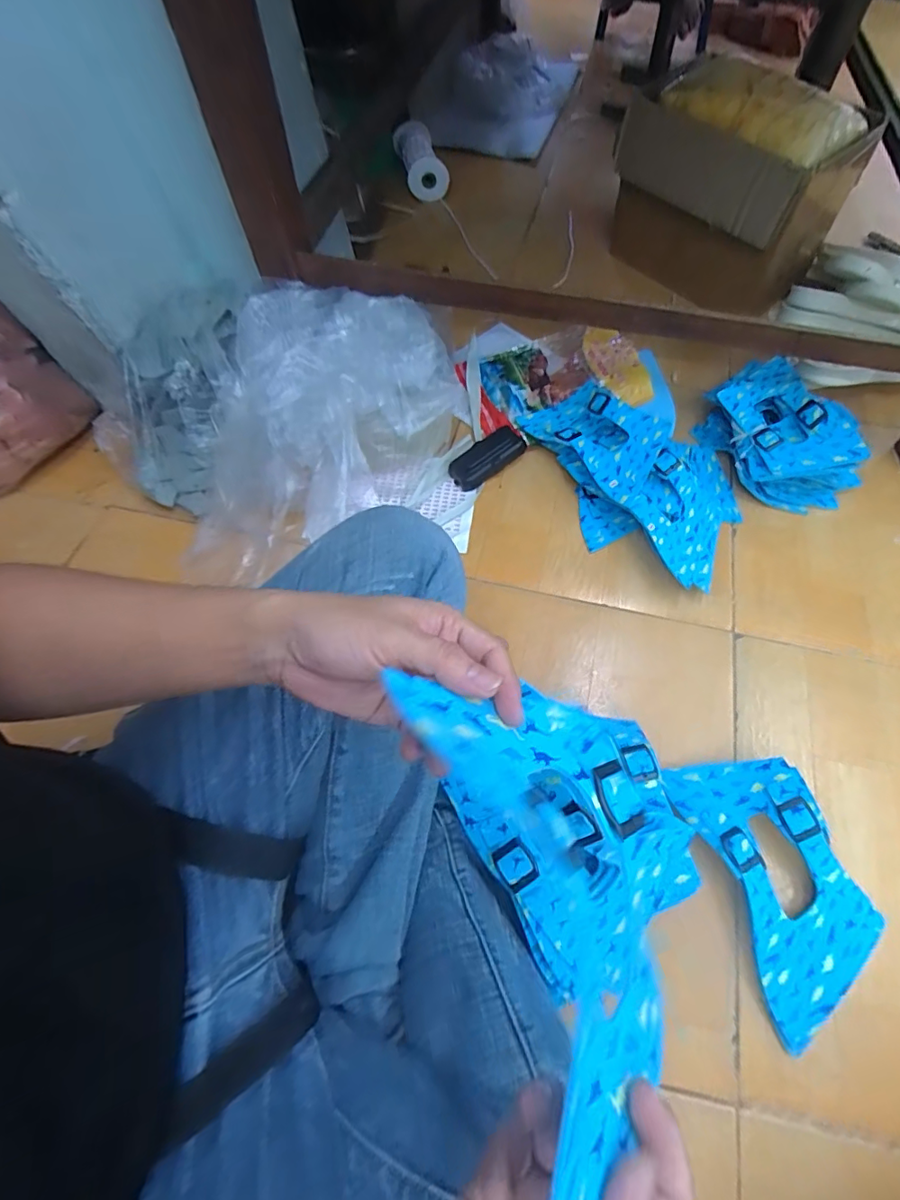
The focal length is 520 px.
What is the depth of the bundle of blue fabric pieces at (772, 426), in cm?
72.2
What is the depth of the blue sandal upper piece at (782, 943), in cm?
47.9
